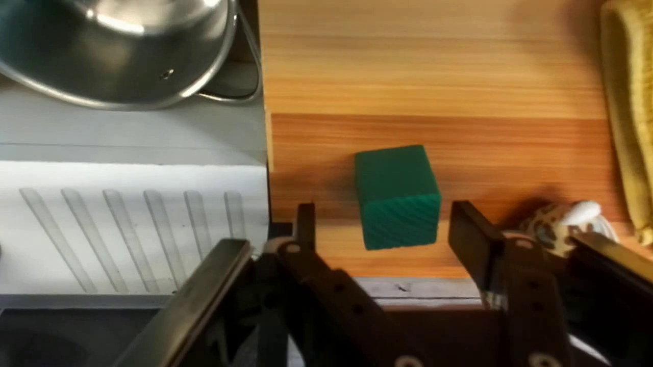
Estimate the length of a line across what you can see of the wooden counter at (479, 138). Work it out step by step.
Real span: about 13.9 cm
Endpoints: (268, 138), (611, 138)
Span in the image = 611 - 268 = 343 px
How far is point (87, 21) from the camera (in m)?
0.191
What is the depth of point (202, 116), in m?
0.181
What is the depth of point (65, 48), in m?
0.182
